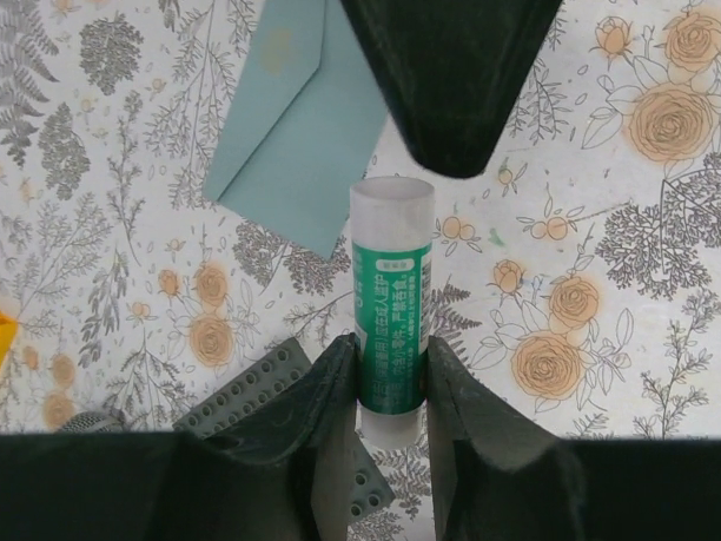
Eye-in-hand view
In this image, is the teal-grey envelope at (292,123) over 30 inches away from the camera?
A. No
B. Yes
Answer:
A.
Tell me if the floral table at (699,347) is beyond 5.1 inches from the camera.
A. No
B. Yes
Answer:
B.
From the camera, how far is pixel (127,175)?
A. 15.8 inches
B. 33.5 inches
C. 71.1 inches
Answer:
A.
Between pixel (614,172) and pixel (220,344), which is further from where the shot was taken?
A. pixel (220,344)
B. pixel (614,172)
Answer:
A.
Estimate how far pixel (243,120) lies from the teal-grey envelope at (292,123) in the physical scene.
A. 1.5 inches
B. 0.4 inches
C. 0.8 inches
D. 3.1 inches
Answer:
A.
